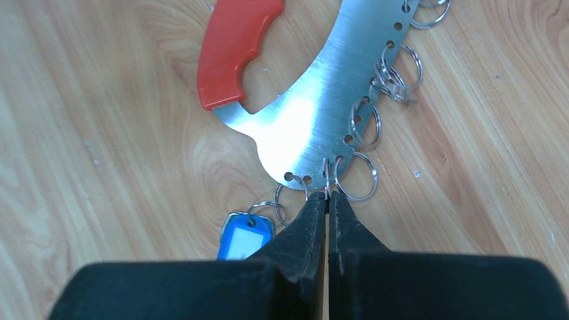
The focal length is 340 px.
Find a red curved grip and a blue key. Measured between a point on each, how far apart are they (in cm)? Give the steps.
Red curved grip: at (251, 1), depth ≈ 16.1 cm
Blue key: at (244, 238), depth ≈ 15.2 cm
Offset across the image ≈ 11.3 cm
Depth offset = 16.1 − 15.2 = 0.9 cm
Distance = √(offset across the image² + depth offset²) = √(11.3² + 0.9²) = 11.3 cm
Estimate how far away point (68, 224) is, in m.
0.153
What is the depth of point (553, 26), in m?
0.171
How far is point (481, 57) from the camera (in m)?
0.168
